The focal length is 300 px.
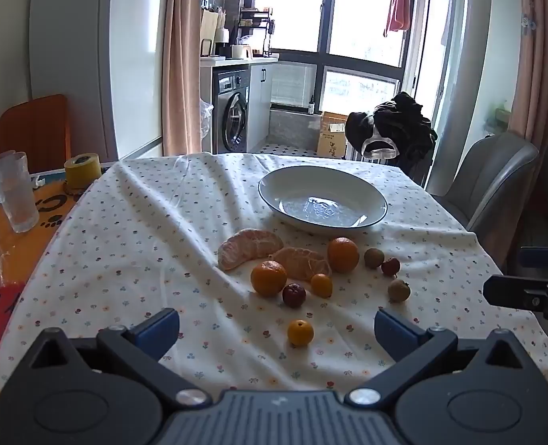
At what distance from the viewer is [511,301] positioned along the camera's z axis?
127 mm

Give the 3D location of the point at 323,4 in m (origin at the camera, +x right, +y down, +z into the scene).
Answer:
(0.468, -2.133, 2.271)

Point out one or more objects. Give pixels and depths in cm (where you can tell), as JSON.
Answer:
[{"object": "table", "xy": [122, 229], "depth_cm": 40.4}, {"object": "small orange", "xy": [300, 332], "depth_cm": 26.4}, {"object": "empty bowl", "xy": [281, 209]}]

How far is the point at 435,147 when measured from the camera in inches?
53.13

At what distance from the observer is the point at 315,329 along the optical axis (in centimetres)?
29.0

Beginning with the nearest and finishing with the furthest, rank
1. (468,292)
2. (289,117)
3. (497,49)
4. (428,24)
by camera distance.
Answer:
(468,292)
(497,49)
(428,24)
(289,117)

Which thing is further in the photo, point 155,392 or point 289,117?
point 289,117

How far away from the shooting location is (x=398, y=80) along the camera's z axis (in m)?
2.482

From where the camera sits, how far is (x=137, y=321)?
27.4 centimetres

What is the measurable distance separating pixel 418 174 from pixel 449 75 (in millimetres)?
662

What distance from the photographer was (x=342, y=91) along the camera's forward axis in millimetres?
2769

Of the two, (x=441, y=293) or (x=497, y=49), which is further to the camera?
(x=497, y=49)

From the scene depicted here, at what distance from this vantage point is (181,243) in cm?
38.0

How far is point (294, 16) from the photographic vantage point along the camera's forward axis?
2.458 metres

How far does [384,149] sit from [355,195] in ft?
3.081

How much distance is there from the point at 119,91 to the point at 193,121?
1.652 ft

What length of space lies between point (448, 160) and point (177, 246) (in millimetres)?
1409

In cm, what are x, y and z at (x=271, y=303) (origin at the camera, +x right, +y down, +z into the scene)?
(-0.2, 8.8, 31.2)
